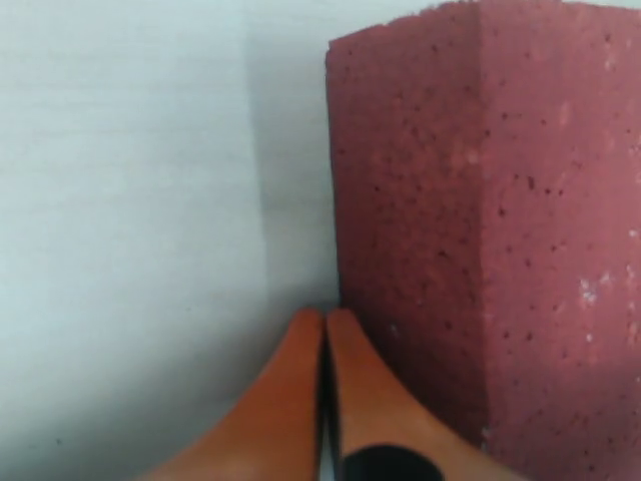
Query: what depth is the spot at (494, 179) at
Result: around 81 millimeters
Query: Is the spot at (255, 137) farther from the camera than the loose brick near (482, 251), or is it the other way around?
Result: the spot at (255, 137)
Query: In this picture, how far from the camera is the spot at (127, 211)?
Result: around 101 millimeters
Query: ok so the spot at (290, 214) and the spot at (543, 157), which one is further away from the camera in this shot
Result: the spot at (290, 214)
Query: How far is the spot at (386, 90) from me, looking through this camera?
Result: around 98 millimeters
Query: Could you work out the distance between the spot at (255, 137) and the loose brick near (482, 251)?
Result: around 57 millimeters
